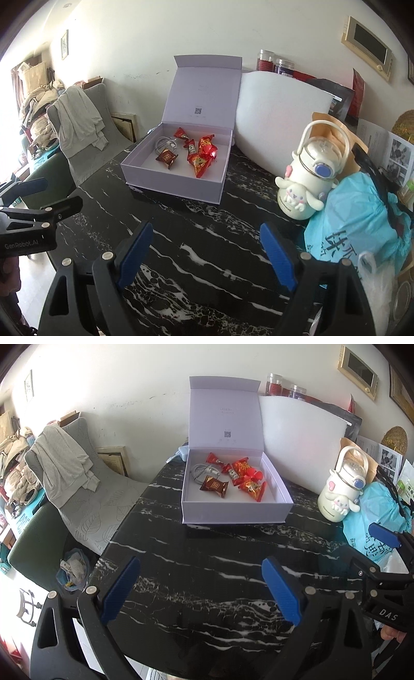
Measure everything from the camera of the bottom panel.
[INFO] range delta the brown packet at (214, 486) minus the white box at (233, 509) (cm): 8
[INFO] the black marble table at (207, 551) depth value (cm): 28
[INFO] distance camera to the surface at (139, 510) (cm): 34
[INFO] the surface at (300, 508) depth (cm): 35
